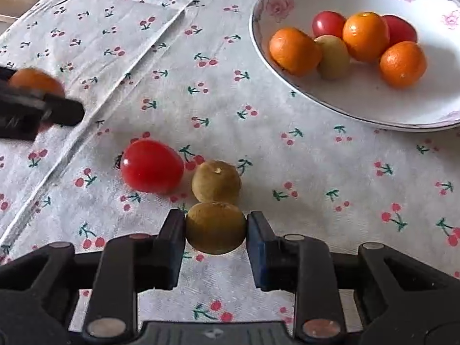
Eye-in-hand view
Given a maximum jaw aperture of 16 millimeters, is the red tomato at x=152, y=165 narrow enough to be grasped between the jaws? No
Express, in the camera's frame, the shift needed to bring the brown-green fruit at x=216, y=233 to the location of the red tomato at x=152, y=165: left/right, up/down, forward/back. Left 34 millimeters, up 21 millimeters and forward 59 millimeters
